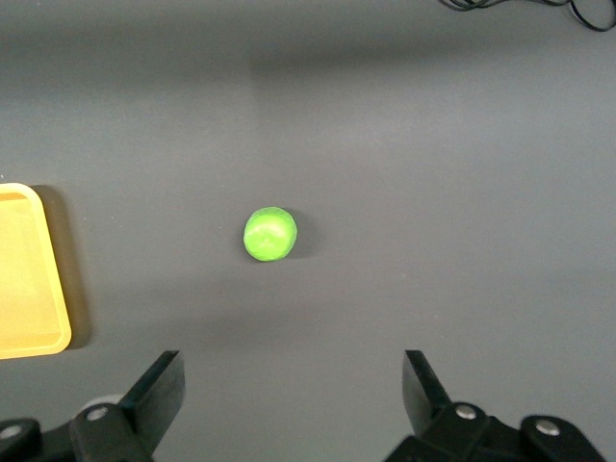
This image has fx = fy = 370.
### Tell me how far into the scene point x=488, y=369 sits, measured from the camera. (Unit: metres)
Around 0.603 metres.

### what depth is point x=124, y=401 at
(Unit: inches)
4.6 inches from the camera.

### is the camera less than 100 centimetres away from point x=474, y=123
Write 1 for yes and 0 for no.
1

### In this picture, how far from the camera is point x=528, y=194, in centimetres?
Depth: 55.8 centimetres.

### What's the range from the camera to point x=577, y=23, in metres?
It's about 0.520 metres away.

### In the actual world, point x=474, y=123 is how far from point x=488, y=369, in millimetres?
Straight line: 390 millimetres.

